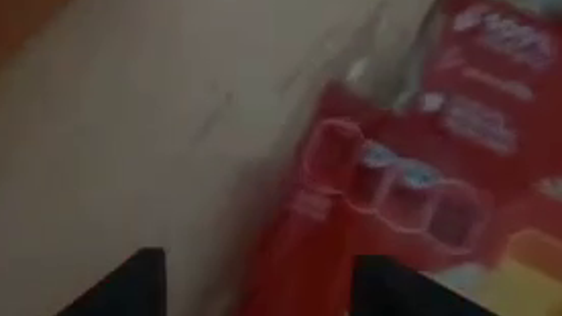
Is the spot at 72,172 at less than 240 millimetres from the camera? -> Yep.
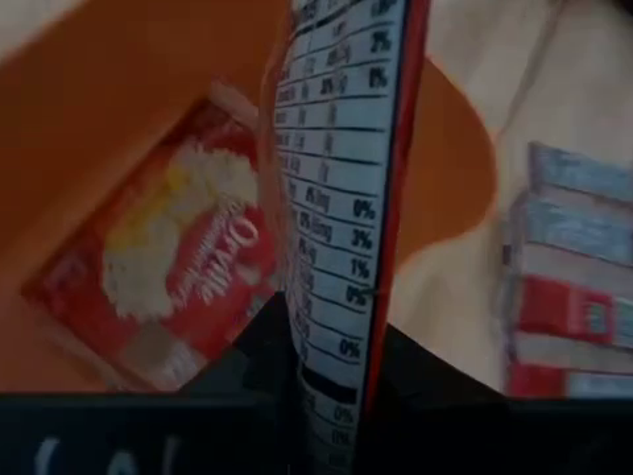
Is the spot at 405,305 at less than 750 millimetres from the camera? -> Yep.
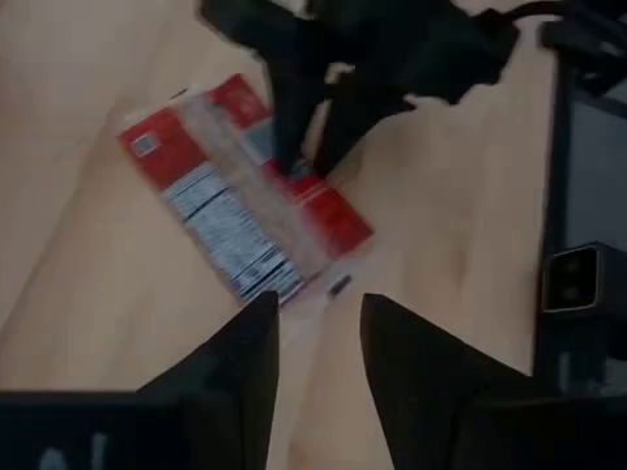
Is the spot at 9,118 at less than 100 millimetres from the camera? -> Nope.
